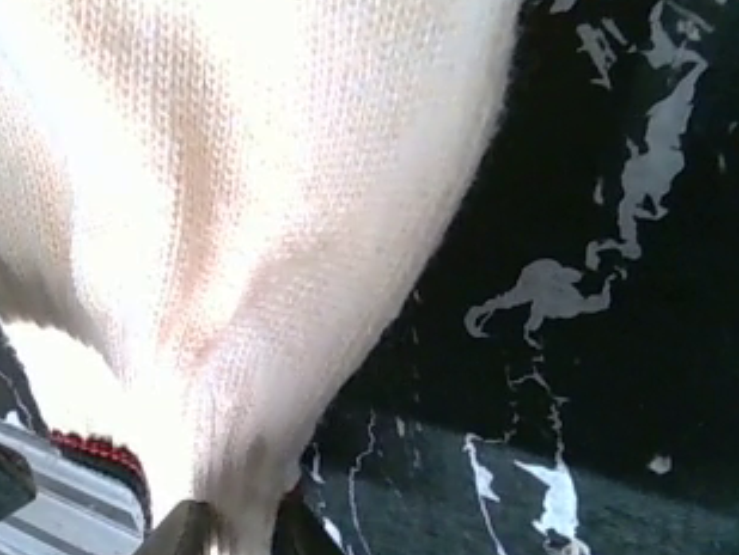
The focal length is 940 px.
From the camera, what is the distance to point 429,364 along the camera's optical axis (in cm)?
14.8

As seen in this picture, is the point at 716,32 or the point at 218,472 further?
the point at 218,472

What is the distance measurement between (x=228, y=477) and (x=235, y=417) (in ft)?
0.036

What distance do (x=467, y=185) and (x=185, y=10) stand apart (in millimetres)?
38

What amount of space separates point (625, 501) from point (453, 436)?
2.8cm

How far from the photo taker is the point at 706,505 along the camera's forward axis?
0.442 ft

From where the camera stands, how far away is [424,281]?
13.9 centimetres

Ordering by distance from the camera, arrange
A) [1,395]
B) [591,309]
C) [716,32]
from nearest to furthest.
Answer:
[716,32], [591,309], [1,395]

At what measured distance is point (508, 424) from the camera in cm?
14.6

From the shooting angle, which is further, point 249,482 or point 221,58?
point 249,482

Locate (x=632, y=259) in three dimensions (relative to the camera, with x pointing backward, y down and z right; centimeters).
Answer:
(-12.1, -0.2, 3.2)

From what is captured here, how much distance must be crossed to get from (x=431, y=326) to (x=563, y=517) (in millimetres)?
38

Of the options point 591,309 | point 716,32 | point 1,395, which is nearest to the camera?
point 716,32

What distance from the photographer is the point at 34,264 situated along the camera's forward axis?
141 millimetres

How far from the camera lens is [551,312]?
0.429ft

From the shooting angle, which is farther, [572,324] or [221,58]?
[572,324]

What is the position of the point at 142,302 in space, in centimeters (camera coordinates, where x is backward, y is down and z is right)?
(-12.9, 0.3, -3.2)

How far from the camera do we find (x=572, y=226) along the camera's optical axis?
0.122 metres

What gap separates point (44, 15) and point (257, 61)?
0.028m

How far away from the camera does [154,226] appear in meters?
0.122

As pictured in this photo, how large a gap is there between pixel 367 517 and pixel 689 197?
3.68 inches

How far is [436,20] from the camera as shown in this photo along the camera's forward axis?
0.330 feet

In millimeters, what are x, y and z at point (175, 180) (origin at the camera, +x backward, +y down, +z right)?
(-118, -12, -24)
